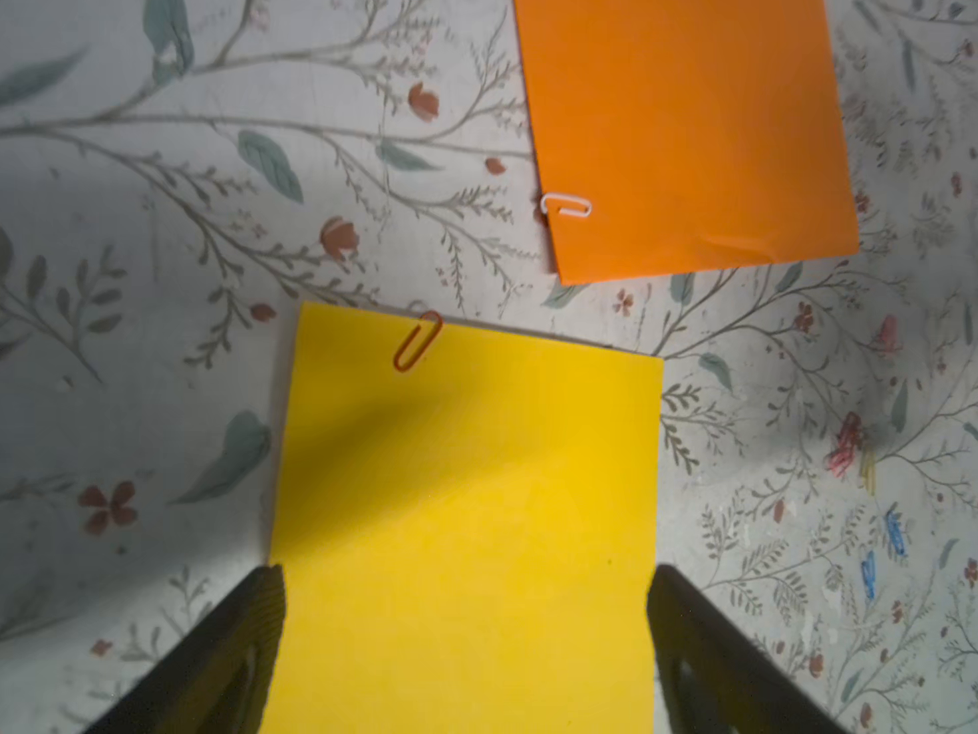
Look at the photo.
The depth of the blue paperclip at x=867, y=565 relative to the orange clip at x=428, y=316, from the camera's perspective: farther.
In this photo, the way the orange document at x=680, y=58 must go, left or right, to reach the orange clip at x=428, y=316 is left.
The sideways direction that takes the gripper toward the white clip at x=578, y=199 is right.
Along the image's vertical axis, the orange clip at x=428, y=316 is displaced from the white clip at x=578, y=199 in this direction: down.
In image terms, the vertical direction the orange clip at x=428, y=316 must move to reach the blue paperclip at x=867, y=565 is down.
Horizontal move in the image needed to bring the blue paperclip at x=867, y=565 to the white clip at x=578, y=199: left.
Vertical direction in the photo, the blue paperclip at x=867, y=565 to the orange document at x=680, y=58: up.
